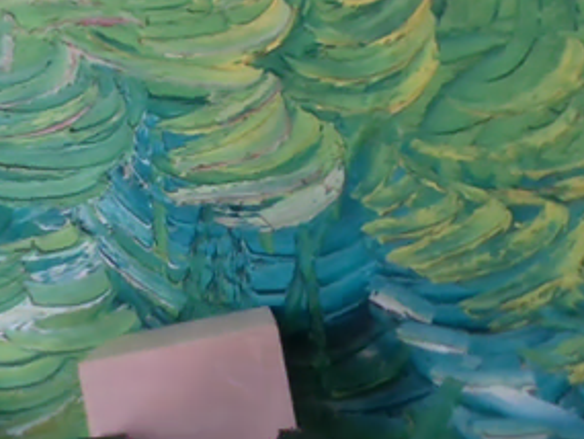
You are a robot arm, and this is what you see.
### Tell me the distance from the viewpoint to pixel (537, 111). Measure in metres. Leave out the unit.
0.329

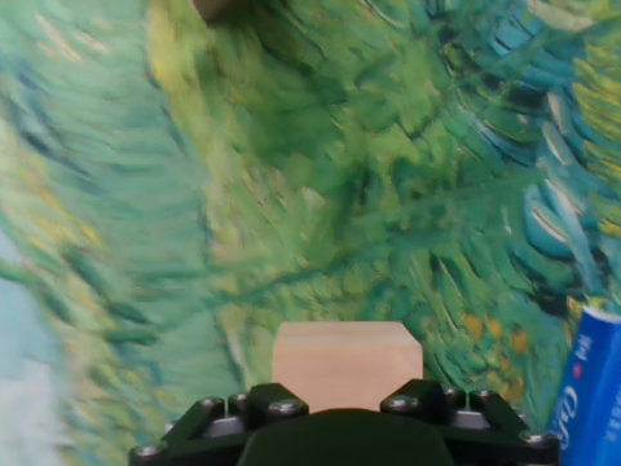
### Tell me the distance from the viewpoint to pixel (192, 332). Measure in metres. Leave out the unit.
0.303

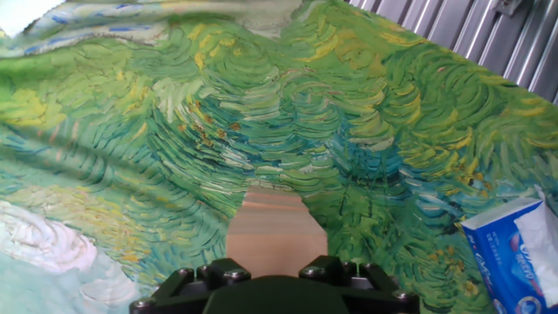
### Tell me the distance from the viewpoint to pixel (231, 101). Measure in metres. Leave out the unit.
0.526

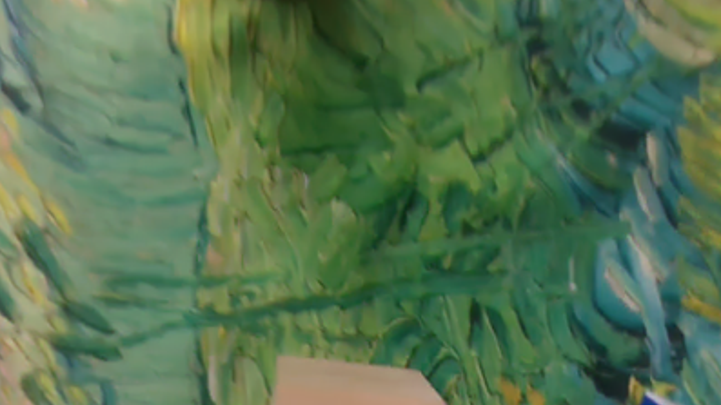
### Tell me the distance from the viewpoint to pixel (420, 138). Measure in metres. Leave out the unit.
0.342

